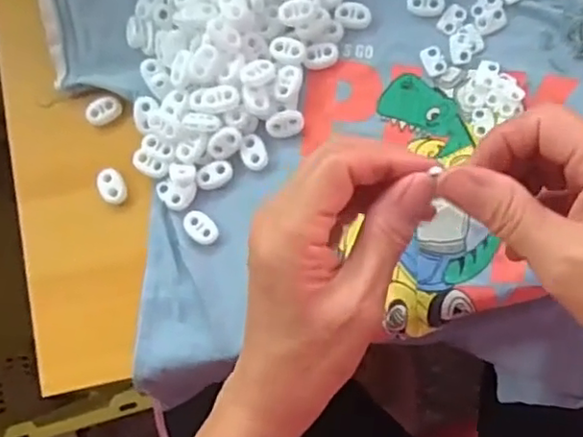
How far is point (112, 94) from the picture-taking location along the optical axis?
41.2 cm

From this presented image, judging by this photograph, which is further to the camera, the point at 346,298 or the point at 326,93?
the point at 326,93

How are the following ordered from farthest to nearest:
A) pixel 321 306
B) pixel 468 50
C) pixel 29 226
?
pixel 29 226
pixel 468 50
pixel 321 306

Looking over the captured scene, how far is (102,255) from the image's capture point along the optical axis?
41.2cm

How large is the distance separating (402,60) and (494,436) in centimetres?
31.7

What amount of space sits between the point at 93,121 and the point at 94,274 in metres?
0.10

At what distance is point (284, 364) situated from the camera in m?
0.27

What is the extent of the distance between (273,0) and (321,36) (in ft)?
0.12

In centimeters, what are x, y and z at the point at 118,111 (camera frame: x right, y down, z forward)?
(-10.6, -6.6, 41.2)

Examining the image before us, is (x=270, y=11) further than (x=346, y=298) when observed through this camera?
Yes

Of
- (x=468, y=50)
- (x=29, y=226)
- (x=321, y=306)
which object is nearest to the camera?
(x=321, y=306)

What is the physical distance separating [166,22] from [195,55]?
1.56 inches

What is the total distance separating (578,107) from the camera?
35.3 cm

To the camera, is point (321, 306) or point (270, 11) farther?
point (270, 11)

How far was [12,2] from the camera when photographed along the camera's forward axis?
44.3cm

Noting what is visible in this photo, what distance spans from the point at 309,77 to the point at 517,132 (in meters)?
0.17

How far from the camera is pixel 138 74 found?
40.7 centimetres

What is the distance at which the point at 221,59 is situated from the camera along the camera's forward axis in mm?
380

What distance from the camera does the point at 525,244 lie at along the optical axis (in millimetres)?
247

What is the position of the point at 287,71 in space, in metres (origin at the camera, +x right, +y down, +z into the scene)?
(-0.001, -0.087, 0.381)

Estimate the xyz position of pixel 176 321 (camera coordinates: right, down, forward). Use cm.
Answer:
(-6.7, 6.1, 38.5)

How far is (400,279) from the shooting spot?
14.09 inches

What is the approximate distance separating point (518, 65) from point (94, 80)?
25.9cm
